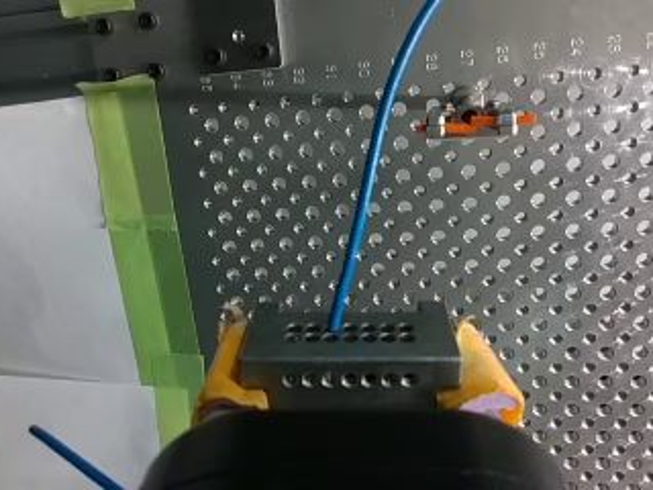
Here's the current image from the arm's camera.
Query: Let me know the depth of the orange clip @ (474, 121). Tell me briefly.
Result: 0.212 metres, roughly.
Query: whats closer to the camera pixel (66, 72) or pixel (641, 178)
Tell me briefly.
Result: Pixel (641, 178) is in front.
Query: What's the range from the camera to pixel (331, 205)? Tell me briefly.
Result: Somewhere near 0.395 metres.
Query: how far away is pixel (415, 227) from the orange clip @ (474, 121)
Tell me briefly.
Result: ~0.179 metres
Query: what depth is pixel (551, 227) at
Tell me briefly.
Result: It's about 0.371 metres away.
Query: How far back from the lens is pixel (29, 109)? Tell me briefly.
Result: It's about 0.419 metres away.
Query: Distance of pixel (415, 227) from the lens? Tell me briefly.
Result: 0.387 metres.
Query: i need the depth for pixel (35, 129)
Tell me briefly.
Result: I'd say 0.421 metres.
